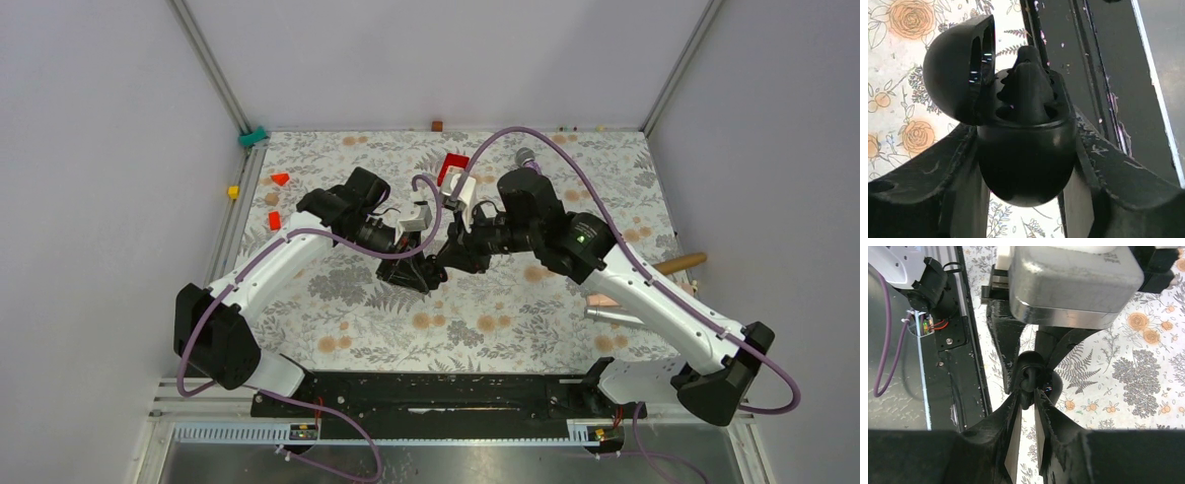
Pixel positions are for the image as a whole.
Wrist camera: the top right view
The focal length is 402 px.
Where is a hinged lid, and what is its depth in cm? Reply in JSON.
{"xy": [958, 69], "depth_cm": 9.4}
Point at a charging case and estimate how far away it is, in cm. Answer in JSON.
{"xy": [1026, 147], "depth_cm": 8.9}
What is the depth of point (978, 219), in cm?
10.8
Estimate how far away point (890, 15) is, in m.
0.355
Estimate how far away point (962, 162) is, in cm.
8.9
